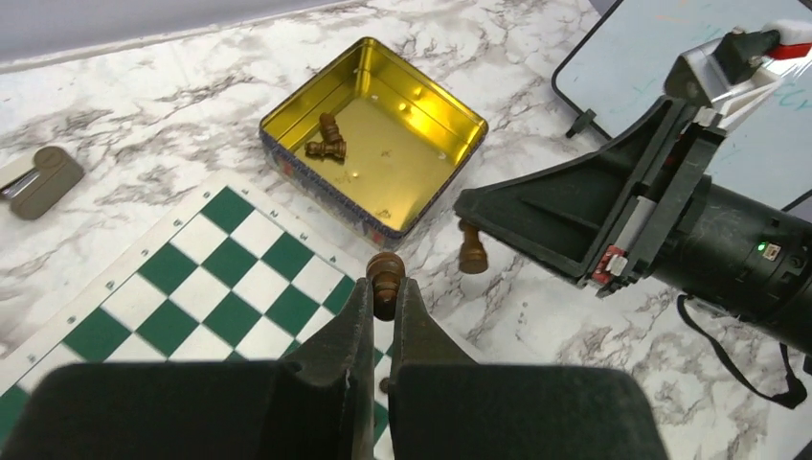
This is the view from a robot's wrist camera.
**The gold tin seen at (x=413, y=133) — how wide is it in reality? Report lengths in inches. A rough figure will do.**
About 7 inches.

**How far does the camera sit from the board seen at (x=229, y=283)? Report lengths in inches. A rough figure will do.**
I'd estimate 15 inches.

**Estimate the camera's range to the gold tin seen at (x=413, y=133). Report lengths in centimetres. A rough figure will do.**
The gold tin seen at (x=413, y=133) sits about 47 centimetres away.

